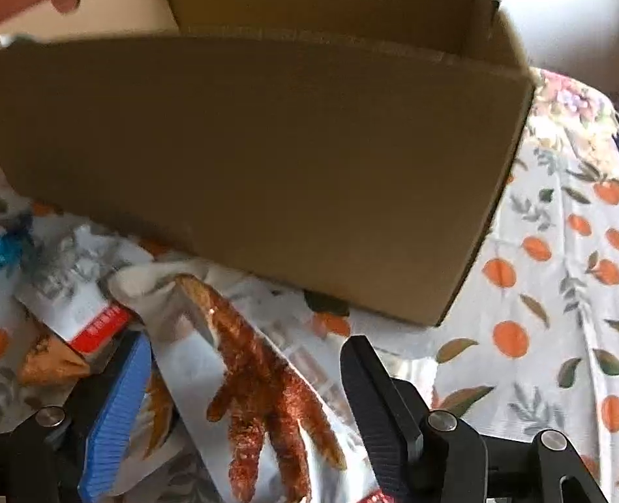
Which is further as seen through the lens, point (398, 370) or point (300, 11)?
point (300, 11)

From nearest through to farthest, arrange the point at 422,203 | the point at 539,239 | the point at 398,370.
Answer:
the point at 422,203 < the point at 398,370 < the point at 539,239

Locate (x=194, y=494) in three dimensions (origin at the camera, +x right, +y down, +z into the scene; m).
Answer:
(-0.040, 0.094, 0.130)

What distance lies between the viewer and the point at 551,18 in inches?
54.29

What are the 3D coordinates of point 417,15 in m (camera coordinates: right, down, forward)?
(0.092, -0.183, 0.272)

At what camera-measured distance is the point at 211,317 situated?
6.42 inches

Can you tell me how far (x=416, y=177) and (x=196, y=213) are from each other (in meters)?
0.102

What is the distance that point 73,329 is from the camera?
15.5cm

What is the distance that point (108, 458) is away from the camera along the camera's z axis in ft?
0.220

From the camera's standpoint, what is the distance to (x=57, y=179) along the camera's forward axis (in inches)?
7.95

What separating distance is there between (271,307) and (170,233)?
0.066 m

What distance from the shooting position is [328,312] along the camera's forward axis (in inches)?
7.42

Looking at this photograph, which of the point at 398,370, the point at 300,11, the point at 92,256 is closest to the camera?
the point at 398,370

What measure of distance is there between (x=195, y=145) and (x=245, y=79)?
0.040 m

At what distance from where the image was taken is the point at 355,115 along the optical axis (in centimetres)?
11.5

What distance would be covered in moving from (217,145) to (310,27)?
0.231 metres

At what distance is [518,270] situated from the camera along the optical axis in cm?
20.6

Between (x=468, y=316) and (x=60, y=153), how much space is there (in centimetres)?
22.8

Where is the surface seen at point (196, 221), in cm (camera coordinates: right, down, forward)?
(-5.3, -1.4, 18.3)

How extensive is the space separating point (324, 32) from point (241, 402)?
30.0 centimetres

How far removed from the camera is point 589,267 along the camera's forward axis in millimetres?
207

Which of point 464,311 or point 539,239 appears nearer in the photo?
point 464,311

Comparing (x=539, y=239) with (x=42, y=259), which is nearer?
(x=42, y=259)
